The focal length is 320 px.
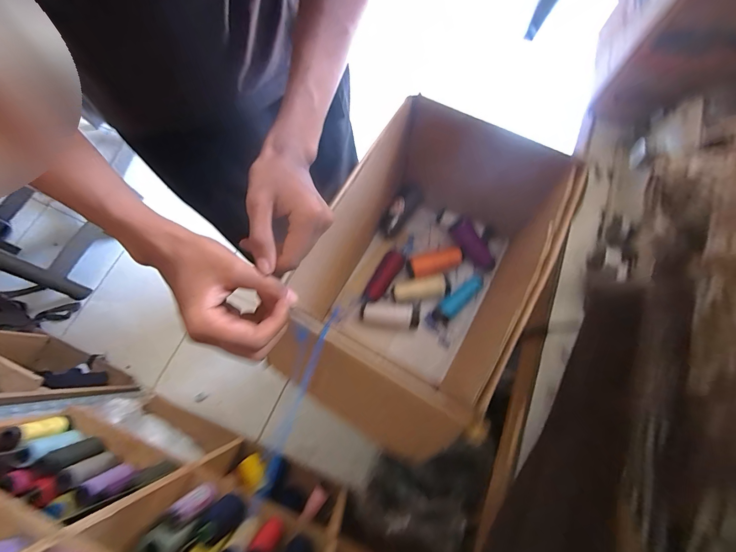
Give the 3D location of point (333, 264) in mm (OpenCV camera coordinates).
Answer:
(-73, -25, 692)

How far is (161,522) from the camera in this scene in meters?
0.59

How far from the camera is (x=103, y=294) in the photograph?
3.870 feet

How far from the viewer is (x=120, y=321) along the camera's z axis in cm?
116.3

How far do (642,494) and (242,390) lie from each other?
1.14 metres

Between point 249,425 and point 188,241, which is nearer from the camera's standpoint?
point 188,241

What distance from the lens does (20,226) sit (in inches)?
48.38

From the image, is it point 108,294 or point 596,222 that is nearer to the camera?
point 596,222

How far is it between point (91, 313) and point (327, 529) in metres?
1.09

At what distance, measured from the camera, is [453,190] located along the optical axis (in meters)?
0.64

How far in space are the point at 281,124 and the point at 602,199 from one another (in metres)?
0.46

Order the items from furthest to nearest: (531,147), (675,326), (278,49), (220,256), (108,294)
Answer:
(108,294) > (531,147) > (278,49) > (220,256) > (675,326)

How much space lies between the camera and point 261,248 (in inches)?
10.32

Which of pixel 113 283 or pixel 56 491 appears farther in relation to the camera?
pixel 113 283

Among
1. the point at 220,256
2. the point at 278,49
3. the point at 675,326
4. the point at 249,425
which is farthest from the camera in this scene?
the point at 249,425

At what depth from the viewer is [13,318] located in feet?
3.62

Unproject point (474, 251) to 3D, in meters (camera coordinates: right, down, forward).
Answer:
(0.214, -0.050, 0.641)

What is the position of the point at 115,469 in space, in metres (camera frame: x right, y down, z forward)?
(-0.498, 0.381, 0.633)

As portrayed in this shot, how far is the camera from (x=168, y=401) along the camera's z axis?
107.9 centimetres

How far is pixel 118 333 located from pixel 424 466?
111.9cm

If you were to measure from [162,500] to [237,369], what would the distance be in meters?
0.54

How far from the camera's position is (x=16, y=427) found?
0.63 meters

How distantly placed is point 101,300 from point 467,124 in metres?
1.36
